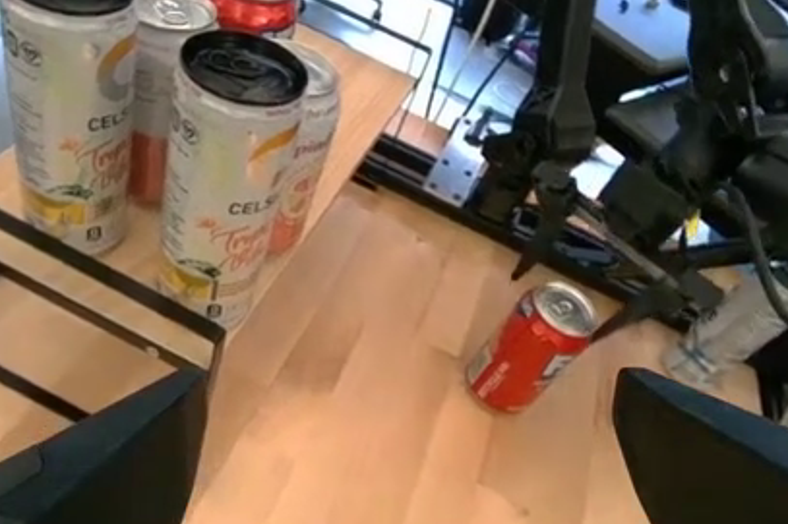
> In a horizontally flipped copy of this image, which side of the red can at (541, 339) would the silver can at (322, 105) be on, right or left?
right
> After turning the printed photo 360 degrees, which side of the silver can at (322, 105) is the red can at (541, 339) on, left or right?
right
